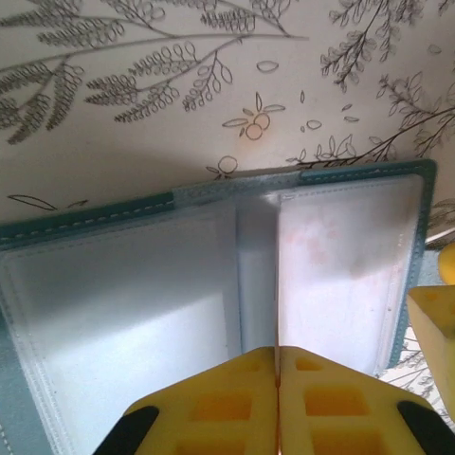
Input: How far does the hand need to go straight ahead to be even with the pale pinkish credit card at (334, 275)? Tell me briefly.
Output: I'd say 4.8 centimeters.
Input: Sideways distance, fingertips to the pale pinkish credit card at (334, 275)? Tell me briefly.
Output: Should be 2.2 centimeters right.
